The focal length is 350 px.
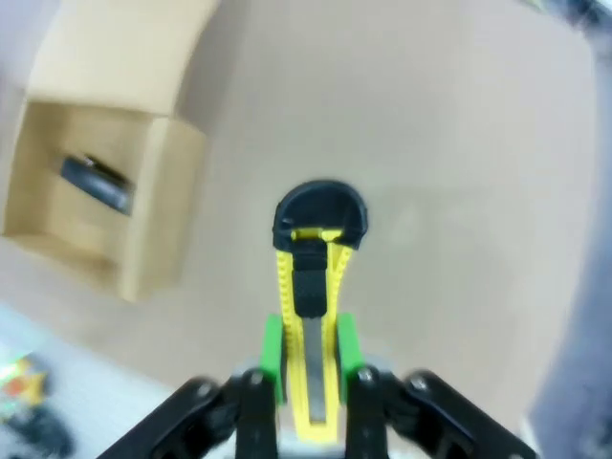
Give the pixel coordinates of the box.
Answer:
(96, 200)

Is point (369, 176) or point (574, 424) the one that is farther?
point (574, 424)

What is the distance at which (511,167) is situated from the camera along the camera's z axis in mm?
341

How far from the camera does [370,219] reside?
361 mm

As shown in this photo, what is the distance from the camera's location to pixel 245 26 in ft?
1.160

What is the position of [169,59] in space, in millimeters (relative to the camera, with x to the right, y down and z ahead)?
(-131, -168, 283)

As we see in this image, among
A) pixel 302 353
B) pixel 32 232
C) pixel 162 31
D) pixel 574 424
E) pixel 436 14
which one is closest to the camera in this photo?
pixel 302 353

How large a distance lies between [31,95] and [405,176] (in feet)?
1.484

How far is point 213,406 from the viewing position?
10.2 centimetres

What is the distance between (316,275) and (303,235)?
1.7 centimetres

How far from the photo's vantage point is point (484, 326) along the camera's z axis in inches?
14.08

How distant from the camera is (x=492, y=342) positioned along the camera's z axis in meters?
0.358

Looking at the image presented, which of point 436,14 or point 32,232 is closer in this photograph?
point 436,14

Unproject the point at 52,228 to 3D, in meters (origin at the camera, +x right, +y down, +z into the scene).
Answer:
(-0.360, -0.012, 0.397)

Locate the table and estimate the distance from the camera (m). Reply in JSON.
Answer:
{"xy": [430, 239], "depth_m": 0.356}

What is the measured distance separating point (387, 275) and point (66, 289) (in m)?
0.426

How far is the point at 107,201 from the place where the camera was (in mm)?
343

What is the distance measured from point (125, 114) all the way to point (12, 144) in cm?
15.6

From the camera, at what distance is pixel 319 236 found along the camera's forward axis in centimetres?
13.4
